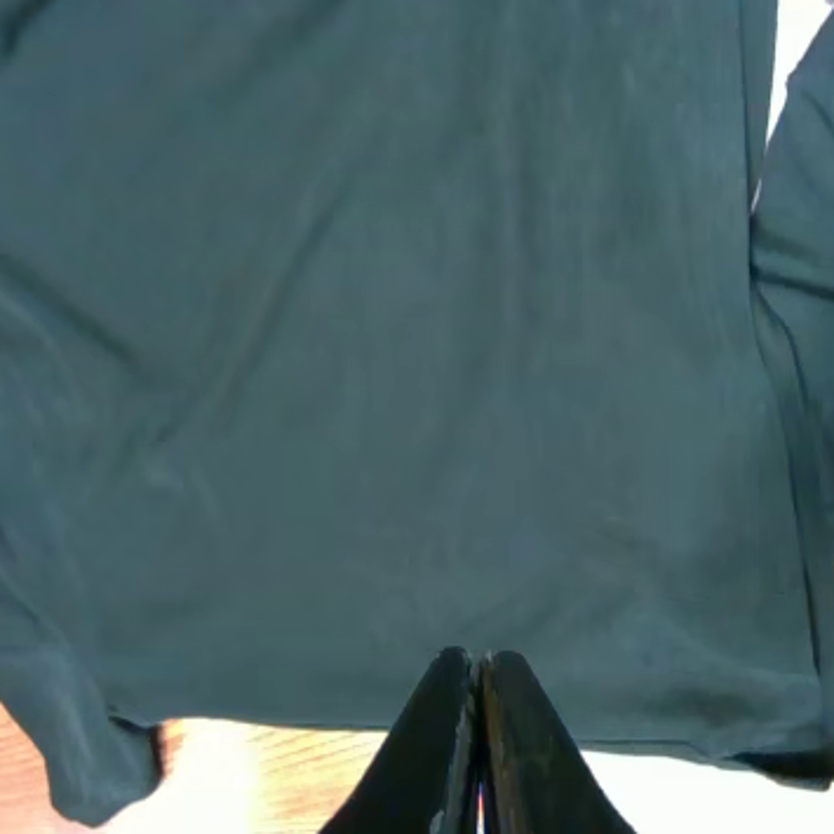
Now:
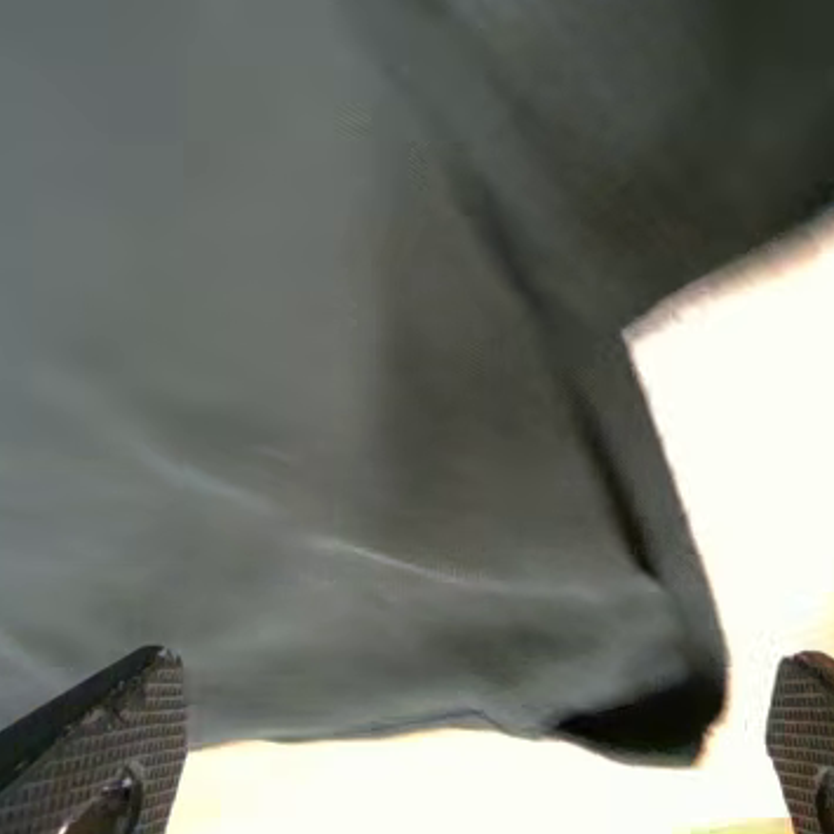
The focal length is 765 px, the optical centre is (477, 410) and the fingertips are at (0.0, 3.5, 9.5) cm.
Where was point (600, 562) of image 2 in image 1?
[790, 658]
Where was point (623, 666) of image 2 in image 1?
[786, 731]
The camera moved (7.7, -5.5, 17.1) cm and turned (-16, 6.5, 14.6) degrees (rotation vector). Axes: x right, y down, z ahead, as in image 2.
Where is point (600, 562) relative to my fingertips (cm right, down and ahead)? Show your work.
Match in image 1: (790, 658)
Lens distortion: small
Without the rotation = (790, 658) rotated by (16, -6.5, -14.6) degrees = (706, 364)
Disparity in y = 364 - 562 = -198 px
Pixels from centre = 364 - 410 = -46 px
Depth = (focal length * move down - pixels from centre * move ahead) / disparity = (765 * (-5.5) - (-46) * 17.1) / (-198) = (-4207.5 - (-786.6)) / (-198) = -3420.9 / (-198) = 17.3 cm
Right of the camera = (x - centre x) * depth / focal length = (600 - 477) * 17.3 / 765 = 2.8 cm
Down from the camera = (y - centre y) * depth / focal length = (562 - 410) * 17.3 / 765 = 3.4 cm
From the fingertips = (right, down, depth) - fingertips = (2.8, 3.4, 17.3) - (0.0, 3.5, 9.5) = (2.8, -0.1, 7.8) cm
Would closing now pinch that exact spot? no
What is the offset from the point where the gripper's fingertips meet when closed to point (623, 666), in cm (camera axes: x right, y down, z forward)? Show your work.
Match in image 1: (786, 731)
Lens distortion: small
Without the rotation = (786, 731) rotated by (16, -6.5, -14.6) degrees = (712, 428)
Disparity in y = 428 - 666 = -238 px
Pixels from centre = 428 - 410 = 18 px
Depth = (focal length * move down - pixels from centre * move ahead) / disparity = (765 * (-5.5) - 18 * 17.1) / (-238) = (-4207.5 - 307.8) / (-238) = -4515.3 / (-238) = 19.0 cm
Right of the camera = (x - centre x) * depth / focal length = (623 - 477) * 19.0 / 765 = 3.6 cm
Down from the camera = (y - centre y) * depth / focal length = (666 - 410) * 19.0 / 765 = 6.4 cm
From the fingertips = (right, down, depth) - fingertips = (3.6, 6.4, 19.0) - (0.0, 3.5, 9.5) = (3.6, 2.9, 9.5) cm
Would closing now pinch that exact spot? no
